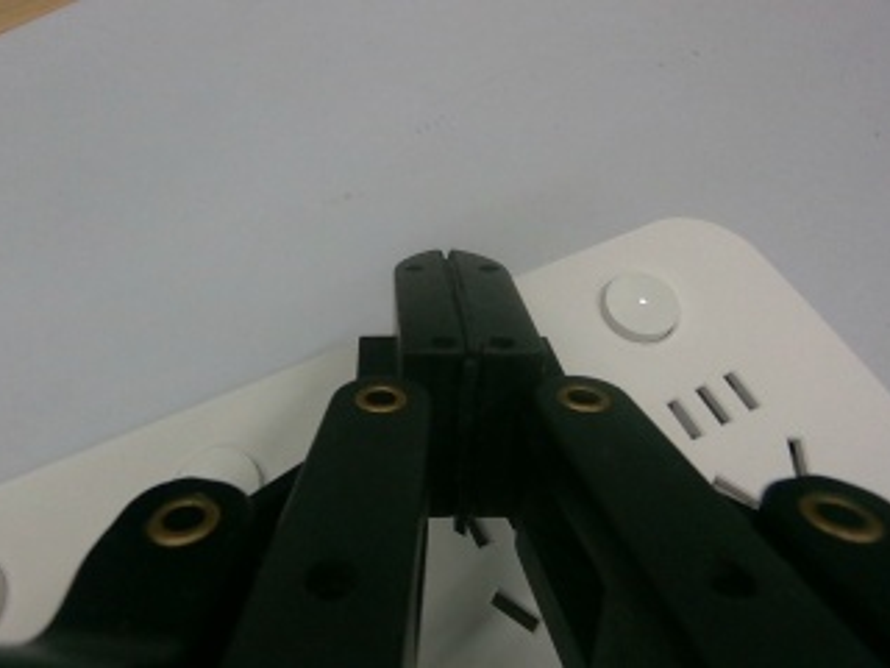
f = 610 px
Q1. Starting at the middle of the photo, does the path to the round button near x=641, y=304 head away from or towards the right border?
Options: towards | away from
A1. towards

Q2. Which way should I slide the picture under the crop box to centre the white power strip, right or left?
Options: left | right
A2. left

